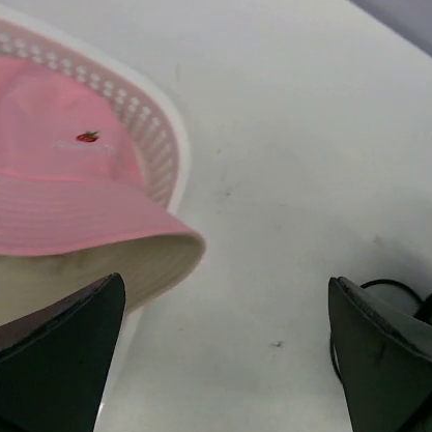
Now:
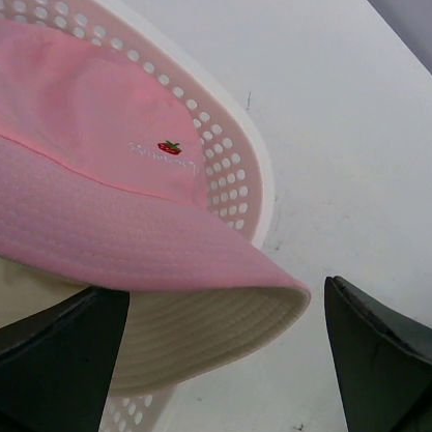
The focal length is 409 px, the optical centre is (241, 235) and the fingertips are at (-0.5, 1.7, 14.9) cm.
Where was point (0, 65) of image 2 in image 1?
out of view
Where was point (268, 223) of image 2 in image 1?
[186, 179]
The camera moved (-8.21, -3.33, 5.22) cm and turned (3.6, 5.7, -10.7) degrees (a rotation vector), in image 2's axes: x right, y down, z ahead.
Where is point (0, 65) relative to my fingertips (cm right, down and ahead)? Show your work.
Match in image 1: out of view, so can't triangulate
Estimated depth ≈ 22.2 cm
Right of the camera ≈ -13.3 cm
Down from the camera ≈ -9.4 cm
Offset = (right, down, depth) - fingertips = (-13.3, -9.4, 22.2) - (-0.5, 1.7, 14.9) = (-12.8, -11.1, 7.3) cm
Between the fingers? no
